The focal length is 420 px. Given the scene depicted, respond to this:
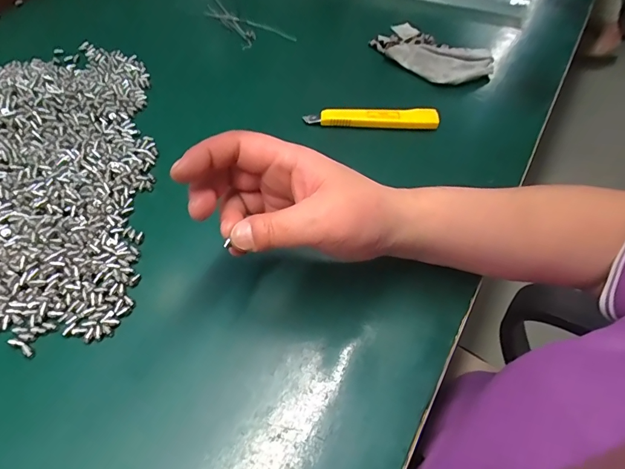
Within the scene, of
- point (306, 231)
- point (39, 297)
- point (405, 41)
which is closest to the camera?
point (306, 231)

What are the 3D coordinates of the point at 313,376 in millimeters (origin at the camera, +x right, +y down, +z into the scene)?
(1, 92, 271)

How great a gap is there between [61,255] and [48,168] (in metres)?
0.093

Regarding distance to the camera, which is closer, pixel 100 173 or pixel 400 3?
pixel 100 173

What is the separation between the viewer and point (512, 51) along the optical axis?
20.14 inches

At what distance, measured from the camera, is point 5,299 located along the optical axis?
0.950 feet

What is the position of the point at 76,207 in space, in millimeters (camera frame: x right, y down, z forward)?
(-188, -22, 332)

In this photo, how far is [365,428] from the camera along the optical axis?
0.834 ft

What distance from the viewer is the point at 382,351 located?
281 millimetres

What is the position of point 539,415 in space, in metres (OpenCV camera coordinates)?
(0.133, 0.106, 0.244)

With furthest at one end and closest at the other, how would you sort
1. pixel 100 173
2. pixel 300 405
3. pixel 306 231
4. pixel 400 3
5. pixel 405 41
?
pixel 400 3, pixel 405 41, pixel 100 173, pixel 300 405, pixel 306 231

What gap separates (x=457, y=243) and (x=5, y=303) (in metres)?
0.309

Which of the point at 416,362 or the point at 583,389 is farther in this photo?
the point at 416,362

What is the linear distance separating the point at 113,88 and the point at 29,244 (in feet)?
0.616

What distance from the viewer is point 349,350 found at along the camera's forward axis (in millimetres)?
280

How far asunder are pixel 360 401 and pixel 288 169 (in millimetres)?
151

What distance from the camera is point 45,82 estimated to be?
401 mm

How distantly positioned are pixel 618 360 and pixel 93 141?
0.428m

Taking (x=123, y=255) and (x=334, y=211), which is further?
(x=123, y=255)

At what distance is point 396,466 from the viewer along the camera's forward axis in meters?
0.244

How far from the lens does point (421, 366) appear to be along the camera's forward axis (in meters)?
0.277

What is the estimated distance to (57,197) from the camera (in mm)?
335

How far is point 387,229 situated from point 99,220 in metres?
0.227
